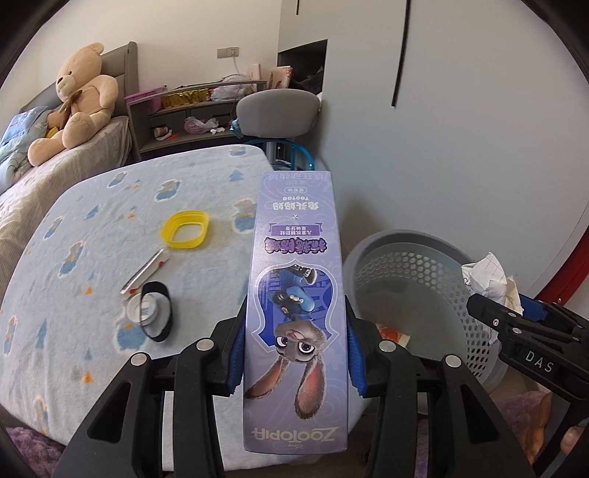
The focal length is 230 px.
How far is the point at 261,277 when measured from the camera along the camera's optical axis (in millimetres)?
104

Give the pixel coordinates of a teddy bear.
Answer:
(81, 95)

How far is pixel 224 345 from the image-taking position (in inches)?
3.07

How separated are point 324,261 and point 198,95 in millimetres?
1786

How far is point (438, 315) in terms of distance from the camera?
342mm

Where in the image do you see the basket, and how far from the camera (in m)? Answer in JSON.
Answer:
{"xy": [416, 287], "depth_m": 0.365}

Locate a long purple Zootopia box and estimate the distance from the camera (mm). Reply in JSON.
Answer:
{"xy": [297, 294], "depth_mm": 98}

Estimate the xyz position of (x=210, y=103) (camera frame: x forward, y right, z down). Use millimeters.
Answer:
(1212, -573, -992)

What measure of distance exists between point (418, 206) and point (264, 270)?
19.62 inches

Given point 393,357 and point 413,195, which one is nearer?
point 393,357

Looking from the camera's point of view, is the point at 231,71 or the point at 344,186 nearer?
the point at 344,186

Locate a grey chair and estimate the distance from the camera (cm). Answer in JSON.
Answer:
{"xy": [276, 106], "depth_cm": 76.5}

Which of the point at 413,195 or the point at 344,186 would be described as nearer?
the point at 413,195

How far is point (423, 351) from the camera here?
1.213 ft

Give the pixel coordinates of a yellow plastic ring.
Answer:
(186, 229)

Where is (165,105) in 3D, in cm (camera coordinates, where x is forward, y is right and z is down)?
(121.6, -97.0, -108.4)

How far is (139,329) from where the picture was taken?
0.198 m

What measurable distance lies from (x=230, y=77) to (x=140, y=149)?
0.761 meters

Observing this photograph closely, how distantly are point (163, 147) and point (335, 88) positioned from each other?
97.3 centimetres

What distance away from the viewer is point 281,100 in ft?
2.445

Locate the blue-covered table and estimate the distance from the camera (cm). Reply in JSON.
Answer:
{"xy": [110, 257], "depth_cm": 26.5}

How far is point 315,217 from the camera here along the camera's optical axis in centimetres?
11.9

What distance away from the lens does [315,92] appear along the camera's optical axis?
1.199 m
